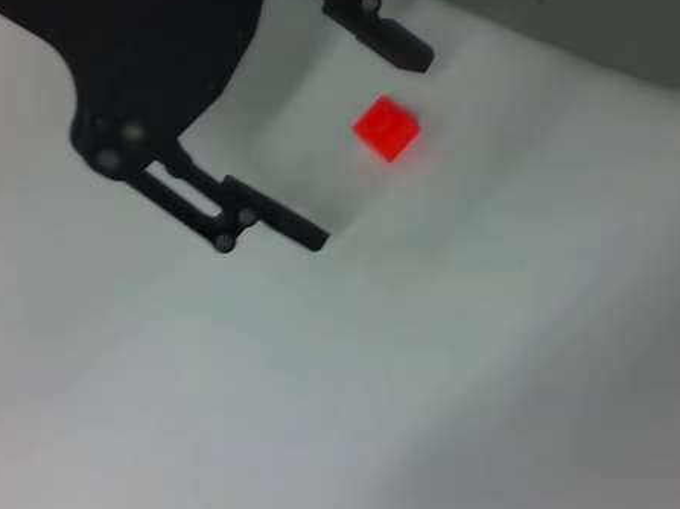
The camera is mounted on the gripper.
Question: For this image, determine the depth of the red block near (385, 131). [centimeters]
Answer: 30.7 cm.

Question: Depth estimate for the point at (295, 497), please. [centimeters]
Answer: 28.3 cm.

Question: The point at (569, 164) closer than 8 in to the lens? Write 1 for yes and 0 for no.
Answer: 0

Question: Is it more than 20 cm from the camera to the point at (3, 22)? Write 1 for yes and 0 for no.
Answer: 1

